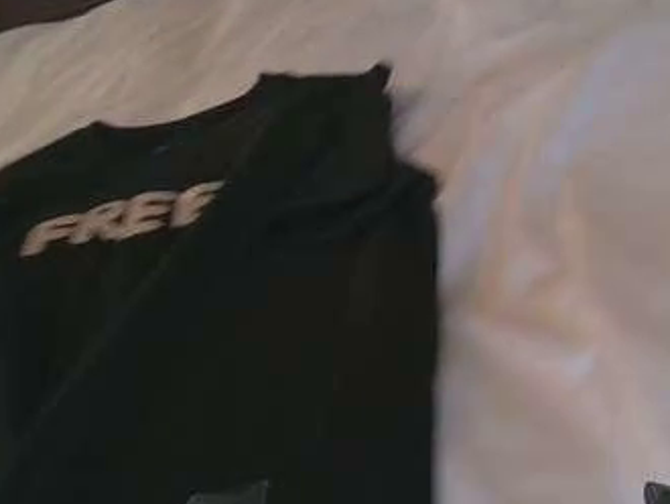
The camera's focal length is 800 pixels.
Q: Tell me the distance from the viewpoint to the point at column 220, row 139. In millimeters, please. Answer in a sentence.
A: From where the picture was taken, the point at column 220, row 139 is about 671 millimeters away.
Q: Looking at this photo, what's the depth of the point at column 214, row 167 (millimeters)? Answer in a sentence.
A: In camera coordinates, the point at column 214, row 167 has a depth of 626 millimeters.
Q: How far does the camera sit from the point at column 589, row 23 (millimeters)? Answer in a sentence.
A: Along the camera's viewing axis, the point at column 589, row 23 is 668 millimeters out.
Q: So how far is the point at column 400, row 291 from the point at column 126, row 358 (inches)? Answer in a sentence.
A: The estimated distance from the point at column 126, row 358 to the point at column 400, row 291 is 5.6 inches.
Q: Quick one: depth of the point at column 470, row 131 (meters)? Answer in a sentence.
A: The distance from the camera to the point at column 470, row 131 is 0.554 meters.
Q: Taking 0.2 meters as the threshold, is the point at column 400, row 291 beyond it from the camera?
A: yes
